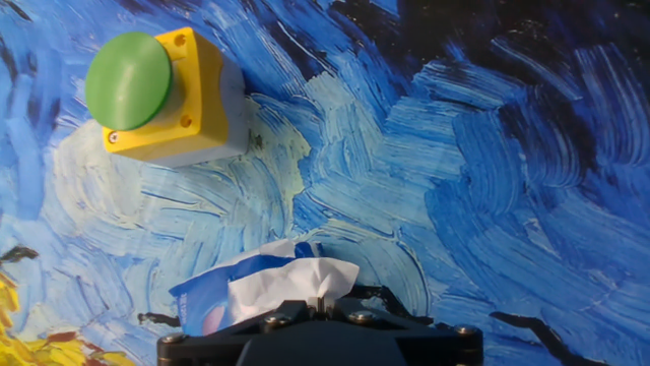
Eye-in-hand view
Q1. the depth at the napkin at 295,285?
A1. 0.240 m.

Q2. I want to know how far the blue tissue packet at 208,295 is from the camera.
A2. 0.259 m.

Q3. the painted cloth at 486,153 vs the surface at 146,206, which is further away
A3. The surface at 146,206.

Q4. In this picture, how far from the camera is the surface at 613,149?
A4. 0.261 m.

Q5. Which is further into the scene, the surface at 635,150 or the surface at 419,16?
A5. The surface at 419,16.

Q6. Need depth of the surface at 518,319 from the camera.
A6. 0.261 m.

Q7. Next: the surface at 620,53 or the surface at 283,68, which is closer to the camera?
A7. The surface at 620,53.

